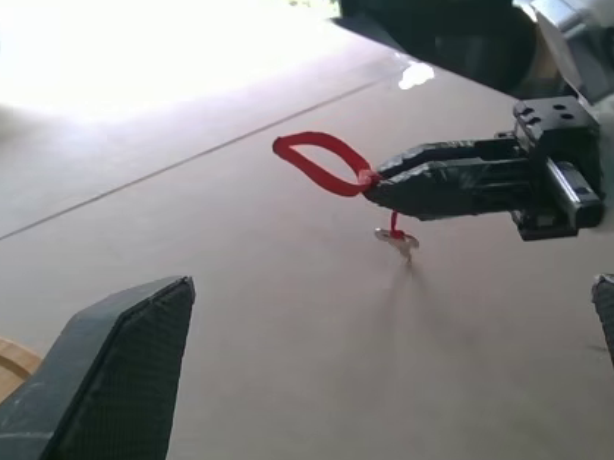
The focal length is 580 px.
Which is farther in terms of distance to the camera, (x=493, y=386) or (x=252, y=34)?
(x=252, y=34)

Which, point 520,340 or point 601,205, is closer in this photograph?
point 601,205

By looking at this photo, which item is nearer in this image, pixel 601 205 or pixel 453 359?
pixel 601 205

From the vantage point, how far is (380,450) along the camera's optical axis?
0.234 meters

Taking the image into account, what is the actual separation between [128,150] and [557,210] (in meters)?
0.292

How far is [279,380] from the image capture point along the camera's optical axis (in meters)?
0.258

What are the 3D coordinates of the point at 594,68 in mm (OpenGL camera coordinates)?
(108, 61, -215)

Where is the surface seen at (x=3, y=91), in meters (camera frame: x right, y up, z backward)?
(-0.235, 0.107, -0.468)

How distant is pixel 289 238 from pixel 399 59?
39.0 cm

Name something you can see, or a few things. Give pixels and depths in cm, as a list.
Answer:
- small pale key (397,236): 36.4 cm

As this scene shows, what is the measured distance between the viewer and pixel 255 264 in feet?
1.066

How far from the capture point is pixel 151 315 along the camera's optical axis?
83 mm

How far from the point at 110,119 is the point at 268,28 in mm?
307

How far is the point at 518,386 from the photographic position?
0.893 ft

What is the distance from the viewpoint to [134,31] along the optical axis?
24.58 inches

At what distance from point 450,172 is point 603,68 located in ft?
0.234

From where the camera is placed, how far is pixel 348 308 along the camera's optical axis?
0.305 meters

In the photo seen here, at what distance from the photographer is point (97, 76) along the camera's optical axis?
0.515 metres
